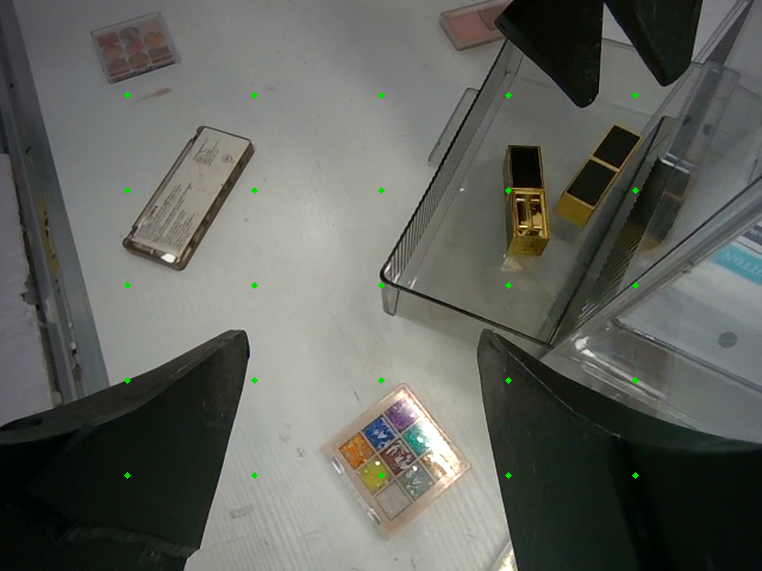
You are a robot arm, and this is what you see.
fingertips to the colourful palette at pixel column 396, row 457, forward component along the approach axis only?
About 2.8 cm
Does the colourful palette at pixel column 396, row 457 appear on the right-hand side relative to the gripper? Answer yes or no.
Yes
